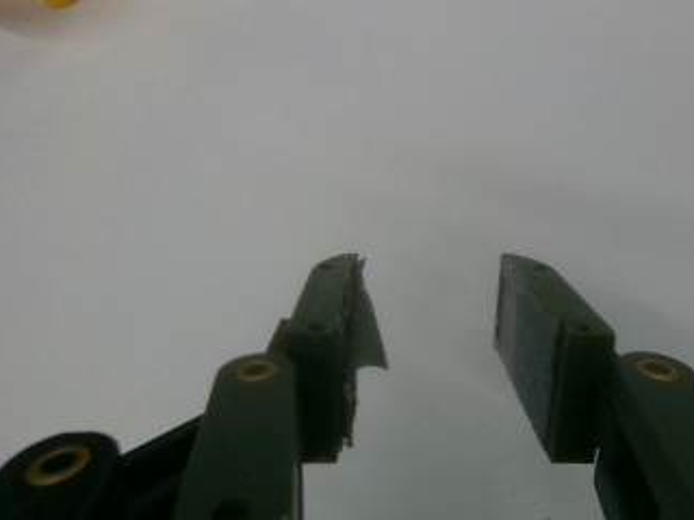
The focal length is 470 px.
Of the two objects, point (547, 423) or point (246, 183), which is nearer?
point (547, 423)

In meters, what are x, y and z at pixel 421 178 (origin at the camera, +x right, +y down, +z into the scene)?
(0.030, -0.033, 0.188)

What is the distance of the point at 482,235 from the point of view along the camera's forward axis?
17.2 centimetres

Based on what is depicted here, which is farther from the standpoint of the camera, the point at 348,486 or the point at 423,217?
the point at 423,217

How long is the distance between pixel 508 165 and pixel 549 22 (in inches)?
3.42

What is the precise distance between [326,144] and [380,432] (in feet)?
0.40

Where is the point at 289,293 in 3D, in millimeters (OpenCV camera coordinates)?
(-21, 12, 176)

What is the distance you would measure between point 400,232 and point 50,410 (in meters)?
0.14

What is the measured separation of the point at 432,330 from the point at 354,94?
0.12m

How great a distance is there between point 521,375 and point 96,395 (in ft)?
0.49

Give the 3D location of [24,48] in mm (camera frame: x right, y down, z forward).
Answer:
(-178, -118, 275)

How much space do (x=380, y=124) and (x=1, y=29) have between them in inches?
9.50

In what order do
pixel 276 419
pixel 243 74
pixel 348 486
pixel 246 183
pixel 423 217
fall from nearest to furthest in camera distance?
pixel 276 419
pixel 348 486
pixel 423 217
pixel 246 183
pixel 243 74

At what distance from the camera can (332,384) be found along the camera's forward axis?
0.08 m

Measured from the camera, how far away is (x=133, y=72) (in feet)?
0.82

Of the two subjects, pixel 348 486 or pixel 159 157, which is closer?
pixel 348 486

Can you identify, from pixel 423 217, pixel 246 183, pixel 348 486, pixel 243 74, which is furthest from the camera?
pixel 243 74

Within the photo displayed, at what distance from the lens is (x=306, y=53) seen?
9.20 inches

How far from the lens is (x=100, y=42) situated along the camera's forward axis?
0.874ft

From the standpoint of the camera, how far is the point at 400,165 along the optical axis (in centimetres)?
19.3

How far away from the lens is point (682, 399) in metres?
0.06

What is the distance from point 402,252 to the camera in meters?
0.17

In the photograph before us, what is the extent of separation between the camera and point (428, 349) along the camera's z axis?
0.16 meters
